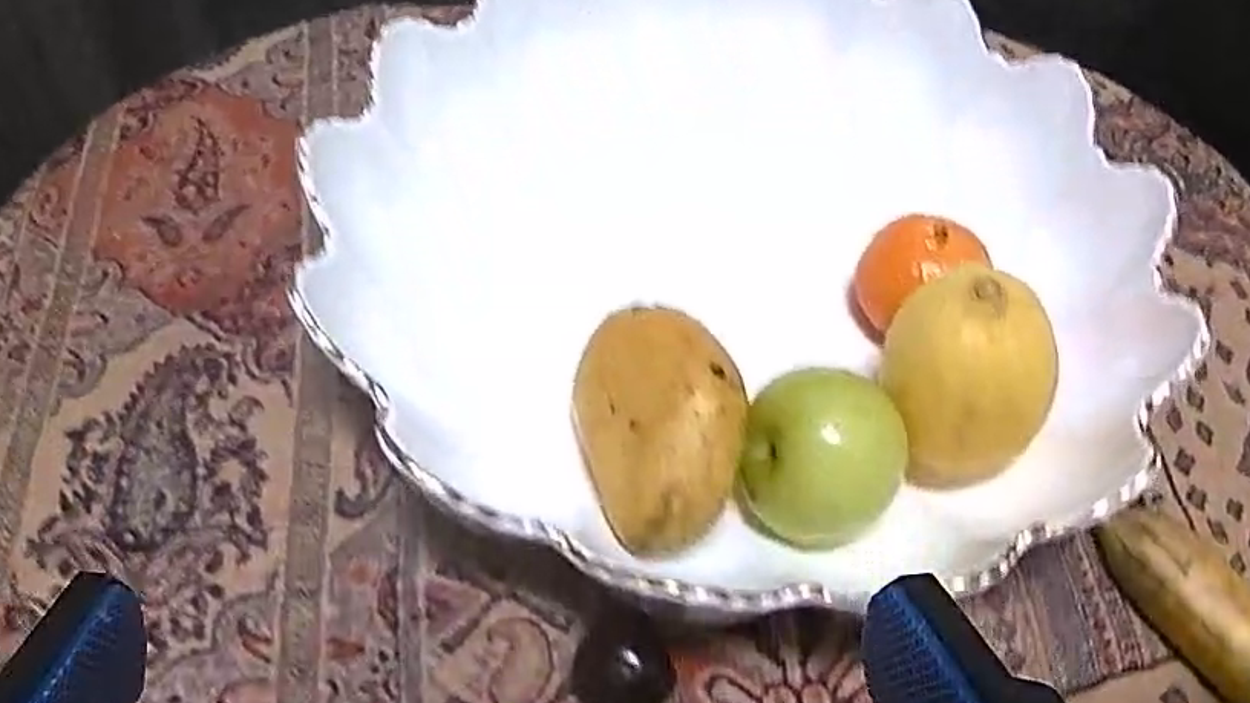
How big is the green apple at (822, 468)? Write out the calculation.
Physical size ~ 4.8 cm
Edge pixels: (808, 548), (840, 370)
Size in pixels = sqrt((840 - 808)**2 + (548 - 370)**2) = 181 px
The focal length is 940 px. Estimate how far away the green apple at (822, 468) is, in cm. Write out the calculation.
Distance = focal length * physical size / size in pixels = 940 * 4.8 / 181 = 24.9 cm
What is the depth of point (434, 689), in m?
0.241
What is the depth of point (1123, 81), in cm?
45.2
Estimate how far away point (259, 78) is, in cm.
42.9
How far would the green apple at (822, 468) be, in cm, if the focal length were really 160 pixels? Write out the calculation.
Distance = focal length * physical size / size in pixels = 160 * 4.8 / 181 = 4.2 cm
